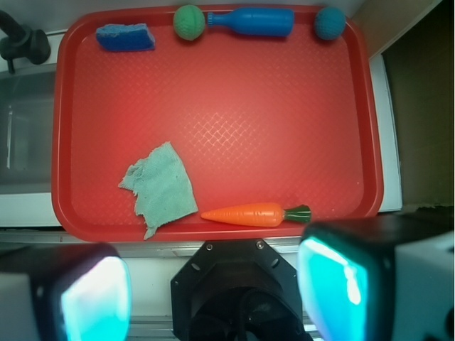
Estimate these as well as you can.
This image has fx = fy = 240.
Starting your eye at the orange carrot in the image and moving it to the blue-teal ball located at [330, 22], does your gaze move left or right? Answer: right
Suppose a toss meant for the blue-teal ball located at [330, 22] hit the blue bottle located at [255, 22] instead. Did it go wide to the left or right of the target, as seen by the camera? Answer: left
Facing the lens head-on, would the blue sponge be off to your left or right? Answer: right
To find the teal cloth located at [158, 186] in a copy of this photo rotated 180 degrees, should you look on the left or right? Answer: right
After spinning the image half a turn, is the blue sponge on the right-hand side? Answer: yes
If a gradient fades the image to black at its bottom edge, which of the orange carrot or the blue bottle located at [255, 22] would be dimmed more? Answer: the orange carrot
